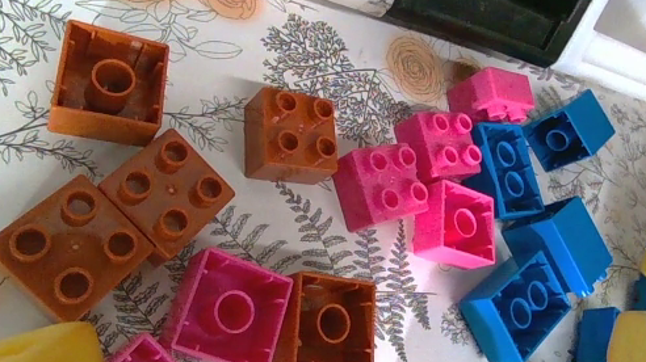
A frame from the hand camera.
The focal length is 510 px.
direction to move the pink brick seen at (227,310) to reach the magenta brick seen at (380,188), left or right: right
Horizontal move in the image needed to bring the small orange-brown studded plastic brick seen at (72,247) to the magenta brick seen at (380,188): right.
the small orange-brown studded plastic brick seen at (72,247) is the destination; in depth from the camera, the magenta brick seen at (380,188) goes closer
Considering only the image's vertical axis, the way the small orange-brown studded plastic brick seen at (72,247) lies from the pink brick seen at (227,310) is up.
Sliding the magenta brick seen at (380,188) over to the small orange-brown studded plastic brick seen at (72,247) would move it in the image in this vertical direction: down.
